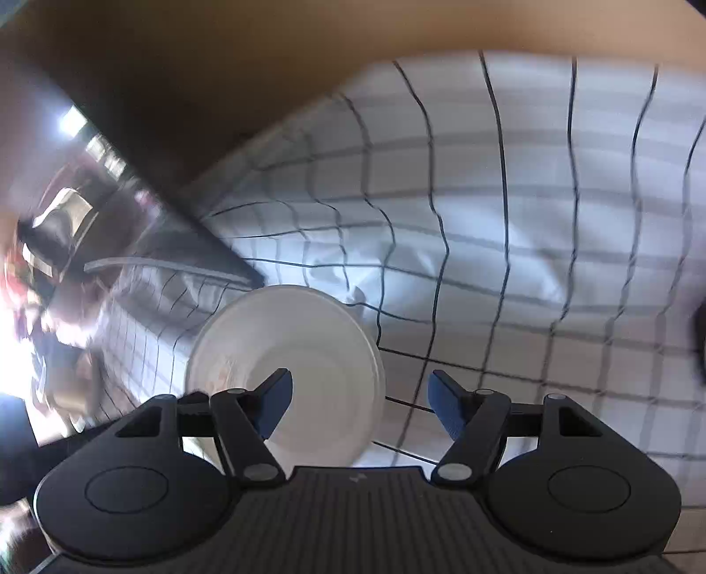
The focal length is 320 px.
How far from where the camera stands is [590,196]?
0.507ft

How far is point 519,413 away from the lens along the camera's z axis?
0.078m

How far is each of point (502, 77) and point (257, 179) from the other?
20.2 centimetres

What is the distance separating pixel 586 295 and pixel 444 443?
146mm

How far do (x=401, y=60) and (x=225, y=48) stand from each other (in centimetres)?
12.0

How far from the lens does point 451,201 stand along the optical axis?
190 millimetres

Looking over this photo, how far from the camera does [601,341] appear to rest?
19.2 centimetres

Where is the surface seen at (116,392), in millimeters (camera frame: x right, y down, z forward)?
(-445, 173, 463)

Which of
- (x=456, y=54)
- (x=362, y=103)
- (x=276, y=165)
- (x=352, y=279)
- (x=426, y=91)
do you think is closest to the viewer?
(x=456, y=54)

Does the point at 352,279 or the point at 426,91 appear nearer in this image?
the point at 426,91

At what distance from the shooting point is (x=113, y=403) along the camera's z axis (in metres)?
0.462

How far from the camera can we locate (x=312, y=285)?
30.6 cm

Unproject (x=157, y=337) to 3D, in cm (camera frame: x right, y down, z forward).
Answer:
(-26.0, 5.1, 36.3)

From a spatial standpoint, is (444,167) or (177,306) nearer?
(444,167)

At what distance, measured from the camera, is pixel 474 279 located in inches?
8.48

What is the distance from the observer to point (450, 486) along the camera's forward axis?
0.053 meters

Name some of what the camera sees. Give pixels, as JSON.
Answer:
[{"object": "bowl", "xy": [309, 353]}]

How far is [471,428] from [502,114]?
0.547 ft
